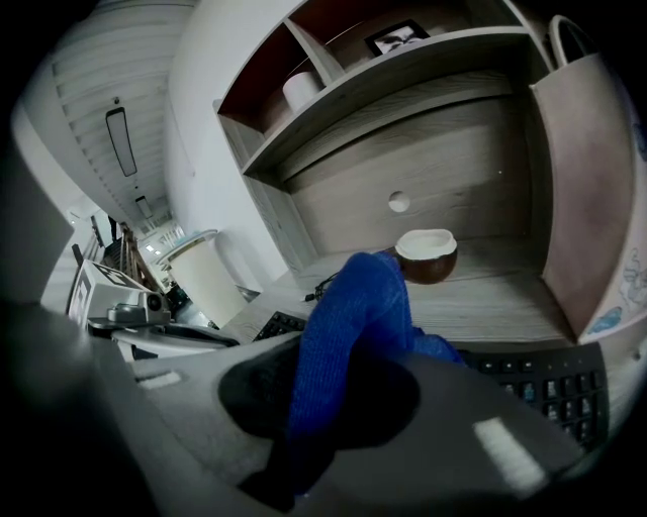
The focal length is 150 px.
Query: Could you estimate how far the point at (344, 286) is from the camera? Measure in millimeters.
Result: About 85 millimeters.
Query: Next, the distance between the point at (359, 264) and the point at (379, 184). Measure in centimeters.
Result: 31.1 centimeters
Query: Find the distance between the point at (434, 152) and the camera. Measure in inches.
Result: Roughly 9.0 inches.
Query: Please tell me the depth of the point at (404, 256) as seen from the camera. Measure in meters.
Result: Close to 0.217 meters.
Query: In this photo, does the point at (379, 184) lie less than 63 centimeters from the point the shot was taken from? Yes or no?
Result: Yes.
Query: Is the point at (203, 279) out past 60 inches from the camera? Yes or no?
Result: No.
